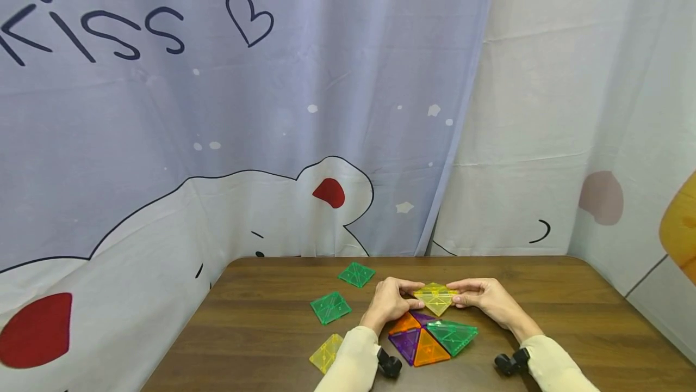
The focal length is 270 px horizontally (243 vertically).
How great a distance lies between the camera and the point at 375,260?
80.8 centimetres

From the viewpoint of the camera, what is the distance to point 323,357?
0.524 metres

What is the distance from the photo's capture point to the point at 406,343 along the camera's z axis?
53.3 centimetres

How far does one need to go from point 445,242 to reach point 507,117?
0.381m

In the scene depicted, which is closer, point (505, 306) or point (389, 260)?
point (505, 306)

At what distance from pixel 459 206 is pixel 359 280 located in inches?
13.21

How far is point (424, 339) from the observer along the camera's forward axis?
528mm

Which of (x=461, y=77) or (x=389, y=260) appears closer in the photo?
(x=461, y=77)

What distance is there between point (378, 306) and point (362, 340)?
8.3 centimetres

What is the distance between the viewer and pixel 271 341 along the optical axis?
0.571 m

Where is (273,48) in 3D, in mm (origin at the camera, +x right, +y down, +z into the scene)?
(-159, -333, 540)

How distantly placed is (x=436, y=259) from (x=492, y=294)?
239 mm

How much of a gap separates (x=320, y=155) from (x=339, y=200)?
139mm

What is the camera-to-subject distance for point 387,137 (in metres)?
0.597

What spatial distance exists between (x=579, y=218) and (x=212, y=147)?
96.5cm

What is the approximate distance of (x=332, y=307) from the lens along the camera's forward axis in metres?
0.631

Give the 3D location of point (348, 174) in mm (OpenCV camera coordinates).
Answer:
(-9, -63, 652)

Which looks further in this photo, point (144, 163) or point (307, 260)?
point (307, 260)

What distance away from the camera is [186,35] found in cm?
51.7

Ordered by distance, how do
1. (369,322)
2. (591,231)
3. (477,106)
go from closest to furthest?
1. (369,322)
2. (477,106)
3. (591,231)

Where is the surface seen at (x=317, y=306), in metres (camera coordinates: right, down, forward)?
(-0.082, 0.289, 0.637)

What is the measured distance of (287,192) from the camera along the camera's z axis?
0.706m

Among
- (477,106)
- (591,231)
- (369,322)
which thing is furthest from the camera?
(591,231)
